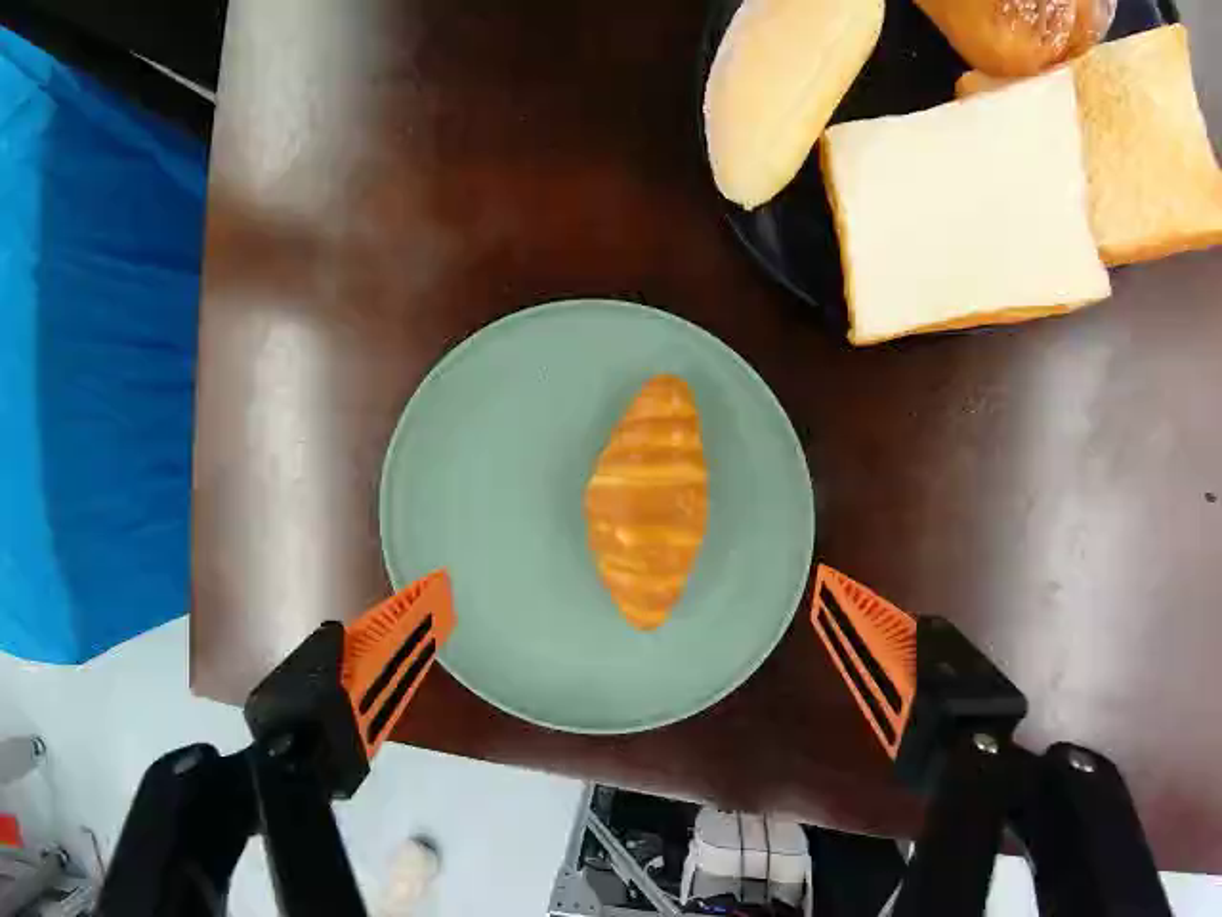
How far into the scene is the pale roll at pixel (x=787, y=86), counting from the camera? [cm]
20.1 centimeters
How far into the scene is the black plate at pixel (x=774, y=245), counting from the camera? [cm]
25.4 centimeters
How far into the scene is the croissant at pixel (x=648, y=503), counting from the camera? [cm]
23.5 centimeters
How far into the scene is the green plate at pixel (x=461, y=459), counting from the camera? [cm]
28.4 centimeters
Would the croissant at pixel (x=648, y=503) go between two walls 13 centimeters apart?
yes
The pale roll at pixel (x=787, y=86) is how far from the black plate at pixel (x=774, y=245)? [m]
0.070 meters
